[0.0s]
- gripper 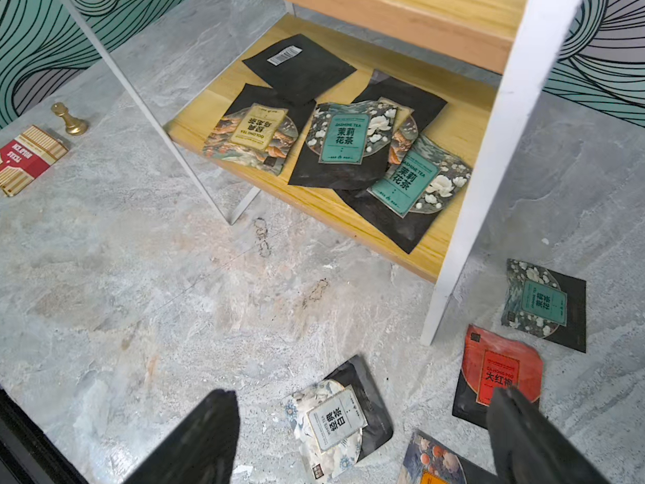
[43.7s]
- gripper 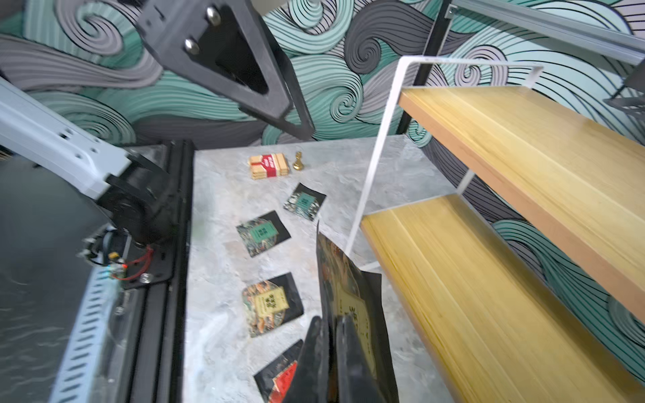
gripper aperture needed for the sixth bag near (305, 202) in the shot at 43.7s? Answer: around 0.076 metres
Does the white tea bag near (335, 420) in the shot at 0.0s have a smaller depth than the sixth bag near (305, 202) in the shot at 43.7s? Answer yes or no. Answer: yes
